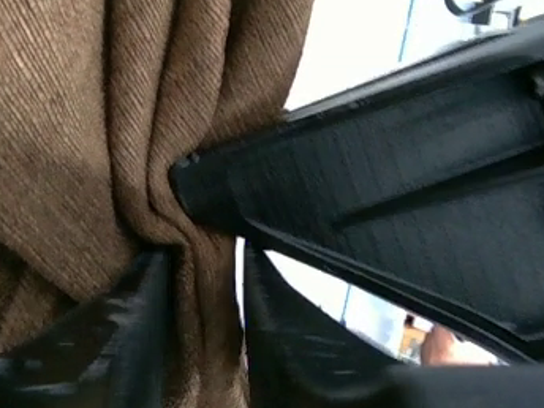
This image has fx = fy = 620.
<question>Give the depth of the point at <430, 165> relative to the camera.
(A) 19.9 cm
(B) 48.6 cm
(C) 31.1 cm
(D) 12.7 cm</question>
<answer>(D) 12.7 cm</answer>
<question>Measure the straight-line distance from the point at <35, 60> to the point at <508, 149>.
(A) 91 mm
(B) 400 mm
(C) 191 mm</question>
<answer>(A) 91 mm</answer>
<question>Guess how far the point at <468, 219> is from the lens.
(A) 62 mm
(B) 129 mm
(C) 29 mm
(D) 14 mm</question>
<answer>(B) 129 mm</answer>
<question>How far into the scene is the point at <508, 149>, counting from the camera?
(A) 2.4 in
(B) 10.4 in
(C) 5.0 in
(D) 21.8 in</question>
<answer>(C) 5.0 in</answer>
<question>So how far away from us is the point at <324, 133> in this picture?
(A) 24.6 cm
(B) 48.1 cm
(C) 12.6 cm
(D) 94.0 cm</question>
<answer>(C) 12.6 cm</answer>
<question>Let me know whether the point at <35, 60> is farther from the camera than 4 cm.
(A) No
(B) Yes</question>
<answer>(B) Yes</answer>
